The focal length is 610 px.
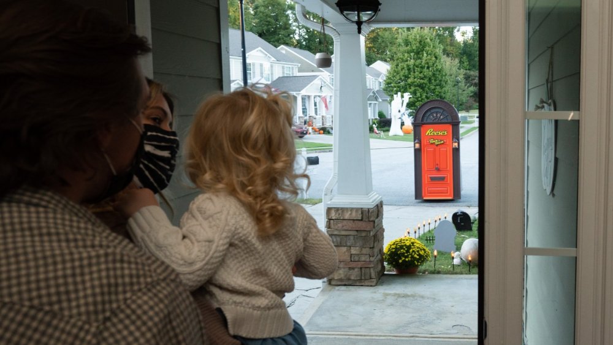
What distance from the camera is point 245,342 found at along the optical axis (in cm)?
127

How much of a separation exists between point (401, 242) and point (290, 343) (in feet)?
19.5

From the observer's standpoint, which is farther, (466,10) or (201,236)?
(466,10)

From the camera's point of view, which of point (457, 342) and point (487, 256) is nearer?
point (487, 256)

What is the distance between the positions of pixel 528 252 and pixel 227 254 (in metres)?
0.84

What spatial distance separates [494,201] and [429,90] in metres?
20.8

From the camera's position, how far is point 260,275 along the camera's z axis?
131 centimetres

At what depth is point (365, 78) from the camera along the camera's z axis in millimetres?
6473

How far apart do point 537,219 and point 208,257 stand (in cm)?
97

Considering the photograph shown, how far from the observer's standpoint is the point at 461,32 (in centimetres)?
2173

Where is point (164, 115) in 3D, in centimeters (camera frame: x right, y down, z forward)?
(-29, -11, 123)

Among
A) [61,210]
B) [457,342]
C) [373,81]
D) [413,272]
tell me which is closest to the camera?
[61,210]

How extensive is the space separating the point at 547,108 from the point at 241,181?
33.7 inches

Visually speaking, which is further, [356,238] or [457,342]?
[356,238]

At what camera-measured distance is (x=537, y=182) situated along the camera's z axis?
5.60 feet

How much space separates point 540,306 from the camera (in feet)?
5.66

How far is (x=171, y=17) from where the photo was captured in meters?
2.34

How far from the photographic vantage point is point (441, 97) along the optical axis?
70.9 ft

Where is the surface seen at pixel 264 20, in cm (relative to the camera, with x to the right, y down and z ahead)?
(-181, -655, 2639)

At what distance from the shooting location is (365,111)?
21.3 ft

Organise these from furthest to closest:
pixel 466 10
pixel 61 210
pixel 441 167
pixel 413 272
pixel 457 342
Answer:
pixel 441 167, pixel 413 272, pixel 466 10, pixel 457 342, pixel 61 210

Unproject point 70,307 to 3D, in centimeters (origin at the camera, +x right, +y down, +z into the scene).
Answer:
(-26, 15, 66)

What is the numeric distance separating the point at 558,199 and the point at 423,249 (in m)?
5.54
